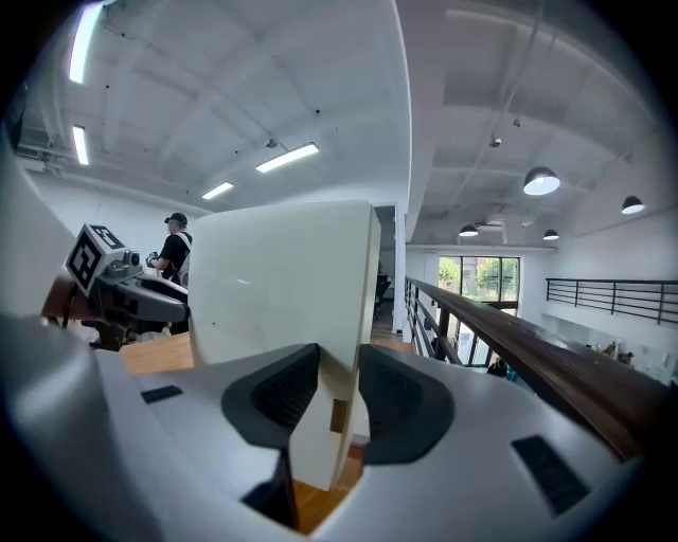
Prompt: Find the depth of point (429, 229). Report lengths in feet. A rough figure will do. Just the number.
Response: 16

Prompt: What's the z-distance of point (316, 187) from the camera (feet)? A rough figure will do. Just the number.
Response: 11

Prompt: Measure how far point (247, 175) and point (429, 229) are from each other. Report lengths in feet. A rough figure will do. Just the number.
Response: 19

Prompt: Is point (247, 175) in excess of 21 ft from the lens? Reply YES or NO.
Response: NO

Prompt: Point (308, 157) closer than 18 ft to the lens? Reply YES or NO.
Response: YES

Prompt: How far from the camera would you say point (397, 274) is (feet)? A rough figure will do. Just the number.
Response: 9

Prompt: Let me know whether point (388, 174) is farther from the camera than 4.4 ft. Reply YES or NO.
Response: YES

